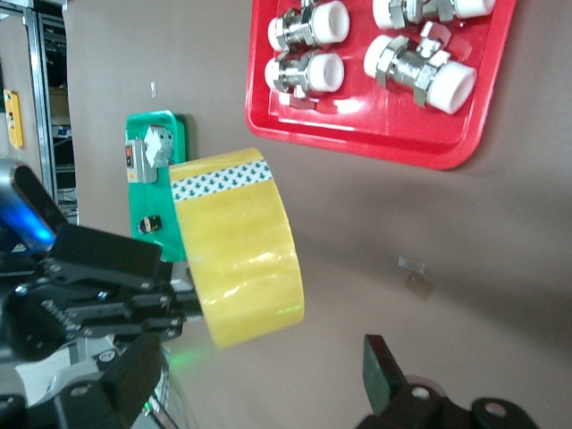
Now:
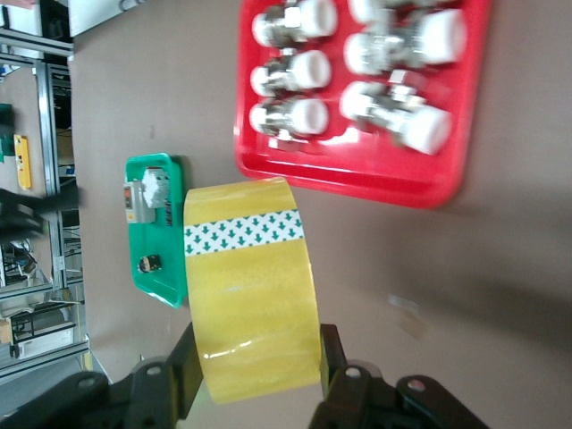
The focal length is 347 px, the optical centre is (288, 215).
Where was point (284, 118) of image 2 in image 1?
[299, 74]
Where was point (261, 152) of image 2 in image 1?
[272, 110]
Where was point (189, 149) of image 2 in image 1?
[195, 108]
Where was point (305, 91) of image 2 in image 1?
[322, 46]
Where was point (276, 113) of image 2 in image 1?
[291, 69]
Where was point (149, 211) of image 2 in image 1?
[151, 170]
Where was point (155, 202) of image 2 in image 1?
[158, 161]
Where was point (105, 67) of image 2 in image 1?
[103, 18]
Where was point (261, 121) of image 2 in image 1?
[274, 77]
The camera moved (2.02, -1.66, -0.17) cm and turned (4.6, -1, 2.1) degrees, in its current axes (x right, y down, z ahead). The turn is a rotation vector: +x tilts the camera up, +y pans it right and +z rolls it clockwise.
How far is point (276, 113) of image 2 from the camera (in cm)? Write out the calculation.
Same point in image 1: (291, 69)
Lens distortion: small
With the camera's turn undone = (291, 69) rotated by (-4.6, 1, -2.1) degrees = (292, 101)
Parallax in x = 292 - 276 = 16 px
Pixels from centre = 292 - 288 = 4 px
Depth = (focal length · move right - pixels from centre · move ahead) / parallax = (347 · 2.02 - 4 · (-0.17)) / 16 = (700.94 - (-0.68)) / 16 = 701.62 / 16 = 43.9 cm
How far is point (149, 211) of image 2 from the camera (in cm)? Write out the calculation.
Same point in image 1: (151, 170)
Lens distortion: small
With the camera's turn undone = (151, 170) rotated by (-4.6, 1, -2.1) degrees = (158, 203)
Parallax in x = 158 - 149 = 9 px, too small to triangulate
Depth ≈ 79.2 cm
